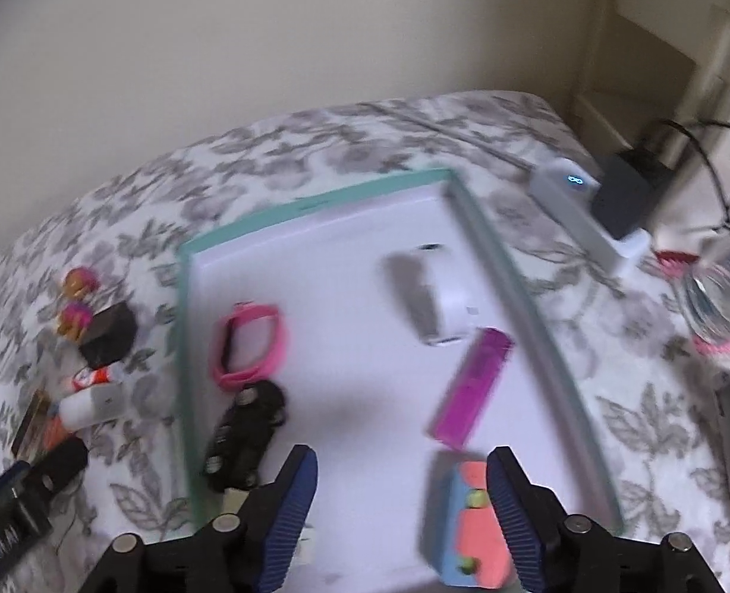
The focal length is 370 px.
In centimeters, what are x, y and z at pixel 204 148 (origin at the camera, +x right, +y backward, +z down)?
(-20.4, -40.9, -19.4)

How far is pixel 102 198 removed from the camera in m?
0.408

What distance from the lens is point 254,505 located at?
77 millimetres

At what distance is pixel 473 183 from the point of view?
31.1 cm

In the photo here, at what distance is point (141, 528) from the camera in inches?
7.24

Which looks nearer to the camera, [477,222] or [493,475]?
[493,475]

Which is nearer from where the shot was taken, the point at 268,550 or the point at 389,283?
the point at 268,550

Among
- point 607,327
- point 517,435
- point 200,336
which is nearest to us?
point 517,435

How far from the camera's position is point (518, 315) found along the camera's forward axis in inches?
9.04

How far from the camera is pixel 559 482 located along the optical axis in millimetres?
171

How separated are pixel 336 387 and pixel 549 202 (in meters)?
0.231

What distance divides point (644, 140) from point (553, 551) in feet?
0.834

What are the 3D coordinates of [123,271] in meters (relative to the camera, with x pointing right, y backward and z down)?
(-0.245, -0.315, -0.036)

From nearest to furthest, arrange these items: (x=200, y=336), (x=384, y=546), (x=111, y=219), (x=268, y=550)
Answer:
(x=268, y=550) → (x=384, y=546) → (x=200, y=336) → (x=111, y=219)

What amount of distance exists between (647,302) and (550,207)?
0.115 m

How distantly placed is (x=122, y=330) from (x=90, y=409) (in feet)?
0.229

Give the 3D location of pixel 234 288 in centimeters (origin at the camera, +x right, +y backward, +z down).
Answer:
(-10.2, -27.5, -0.9)

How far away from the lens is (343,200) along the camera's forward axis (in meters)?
0.287

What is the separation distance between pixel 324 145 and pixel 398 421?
294 millimetres

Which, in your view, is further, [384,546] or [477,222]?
[477,222]

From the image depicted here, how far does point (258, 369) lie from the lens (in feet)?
0.718

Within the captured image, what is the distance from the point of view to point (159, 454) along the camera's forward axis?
8.39 inches

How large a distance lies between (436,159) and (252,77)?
0.842 ft
